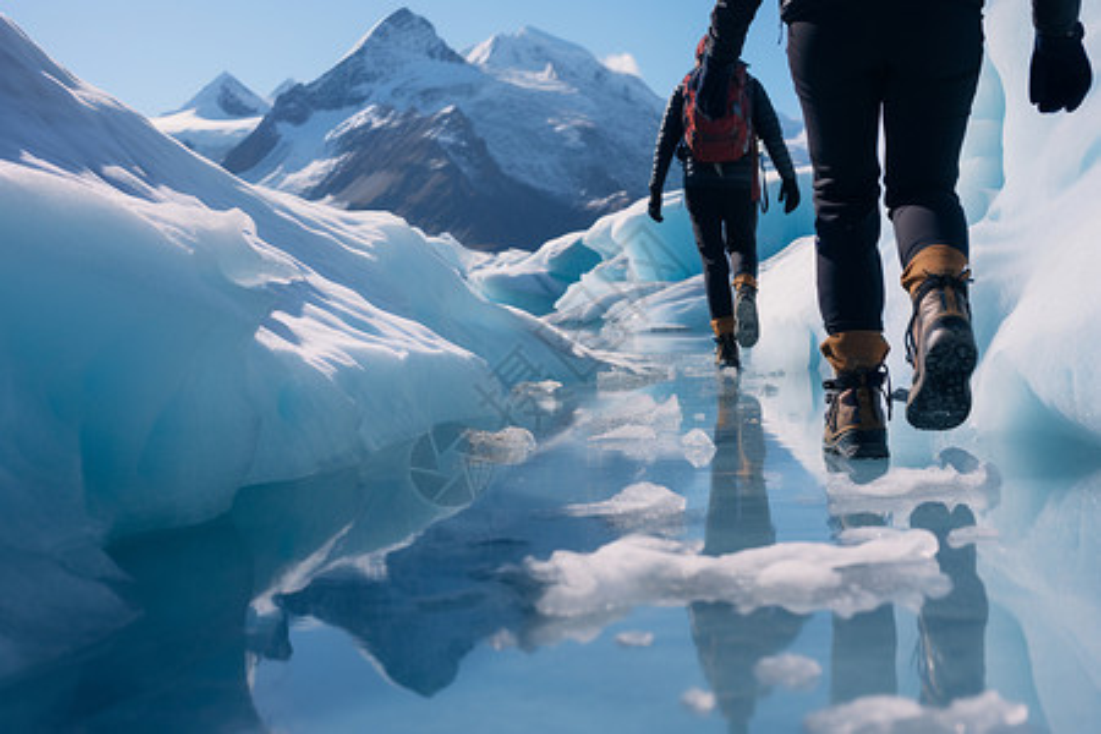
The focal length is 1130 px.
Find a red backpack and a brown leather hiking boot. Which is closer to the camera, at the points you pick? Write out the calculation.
Red backpack: at (722, 128), depth ≈ 392.6 cm
Brown leather hiking boot: at (940, 338), depth ≈ 184.6 cm
Depths: 184.6 < 392.6
Closer to the camera: brown leather hiking boot
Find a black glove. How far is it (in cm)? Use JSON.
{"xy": [1060, 72], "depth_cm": 198.9}
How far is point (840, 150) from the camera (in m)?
2.12
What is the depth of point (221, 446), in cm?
220.6
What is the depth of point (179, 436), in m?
2.17
